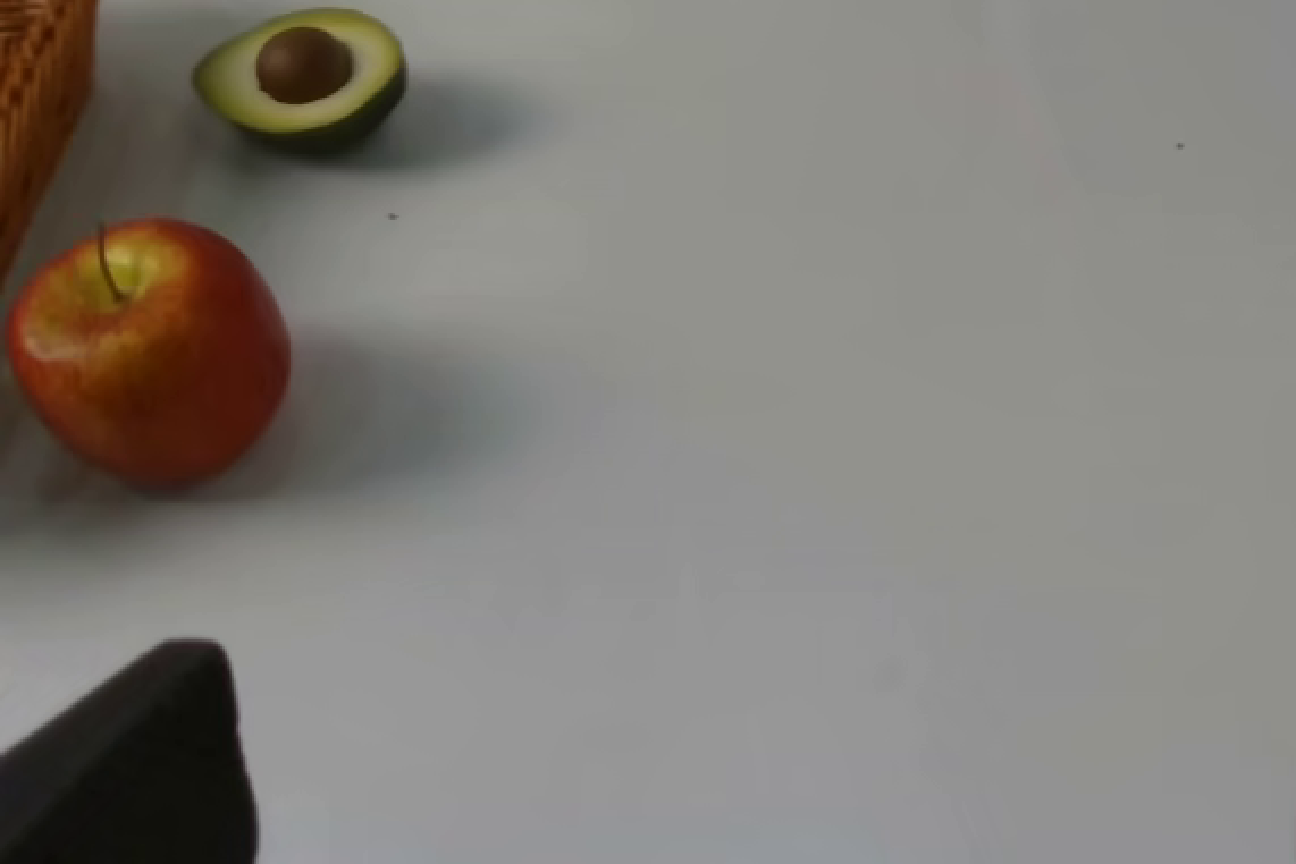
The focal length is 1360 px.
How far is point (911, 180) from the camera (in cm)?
54.7
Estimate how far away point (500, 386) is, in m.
0.481
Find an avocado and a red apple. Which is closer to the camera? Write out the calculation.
Avocado: pixel (305, 78), depth: about 53.9 cm
Red apple: pixel (150, 350), depth: about 40.9 cm
Depths: 40.9 < 53.9
Closer: red apple
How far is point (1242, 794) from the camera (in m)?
0.378
